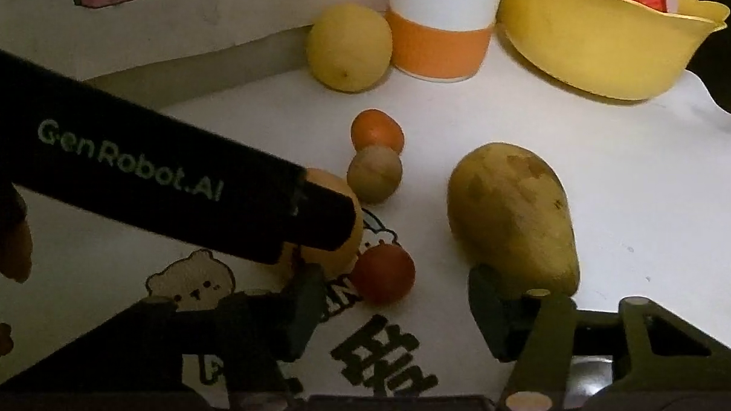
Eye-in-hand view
Of the mango seen at column 513, row 217 and the small orange fruit seen at column 377, row 131, the one sitting further away is the small orange fruit.
The small brown fruit seen at column 374, row 175 appears at a camera distance of 21.2 cm.
The yellow bowl seen at column 604, row 39 and the small orange fruit seen at column 377, row 131 are 17.5 cm apart.
The actual distance between the yellow round fruit seen at column 350, row 46 and the mango seen at column 513, row 217 is close to 15.6 cm.
The distance from the camera to the yellow round fruit seen at column 350, row 46 is 27.2 cm.
